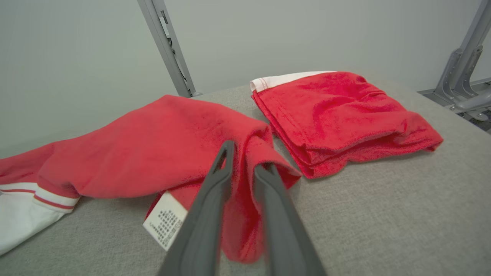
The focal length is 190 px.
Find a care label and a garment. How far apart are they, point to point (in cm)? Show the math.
Care label: pixel (162, 223), depth ≈ 12.3 cm
Garment: pixel (145, 156), depth ≈ 15.5 cm
Offset across the image ≈ 5.0 cm
Depth offset = 15.5 − 12.3 = 3.2 cm
Total distance = √(offset across the image² + depth offset²) = √(5.0² + 3.2²) = 5.9 cm
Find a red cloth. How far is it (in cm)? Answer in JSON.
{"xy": [340, 123], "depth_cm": 19.1}
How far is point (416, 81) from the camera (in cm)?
71.5
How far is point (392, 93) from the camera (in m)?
0.280
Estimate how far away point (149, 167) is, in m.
0.146
